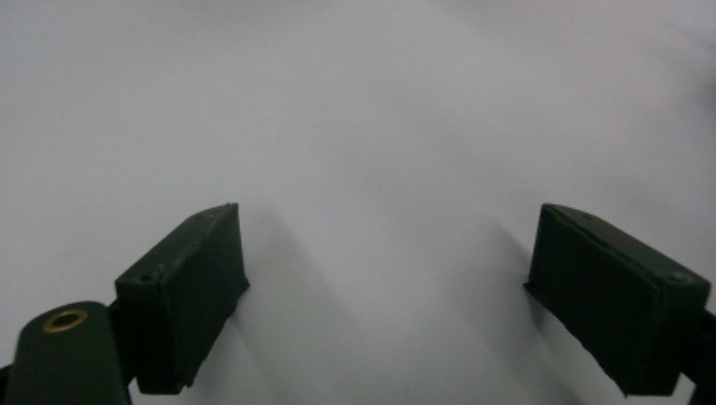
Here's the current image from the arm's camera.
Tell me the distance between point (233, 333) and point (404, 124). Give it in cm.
Roughly 8.6 cm
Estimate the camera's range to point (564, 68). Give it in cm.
Roughly 14.1 cm
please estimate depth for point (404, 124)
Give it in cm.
Roughly 12.9 cm
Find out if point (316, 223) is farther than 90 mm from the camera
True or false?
True
